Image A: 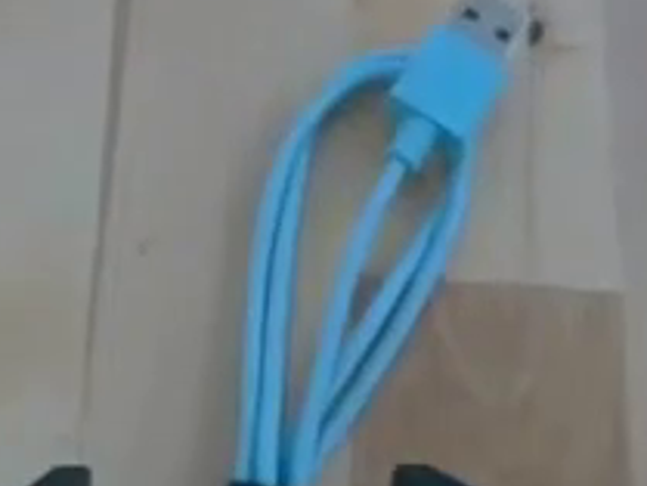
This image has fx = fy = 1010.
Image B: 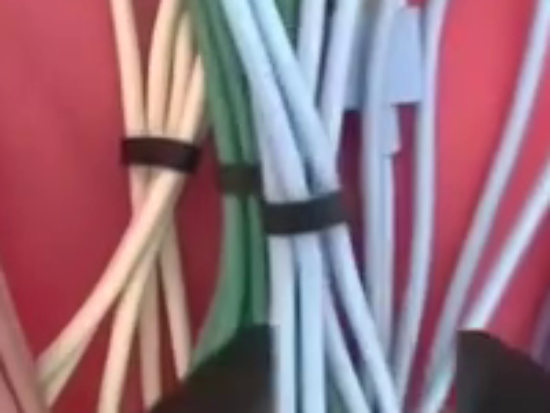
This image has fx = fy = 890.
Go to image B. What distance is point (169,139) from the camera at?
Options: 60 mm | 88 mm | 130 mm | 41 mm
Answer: 130 mm
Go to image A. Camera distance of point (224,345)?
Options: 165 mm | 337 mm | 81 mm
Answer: 165 mm
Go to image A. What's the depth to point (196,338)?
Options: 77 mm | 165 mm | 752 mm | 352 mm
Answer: 165 mm
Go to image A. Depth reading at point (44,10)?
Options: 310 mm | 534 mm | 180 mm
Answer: 180 mm
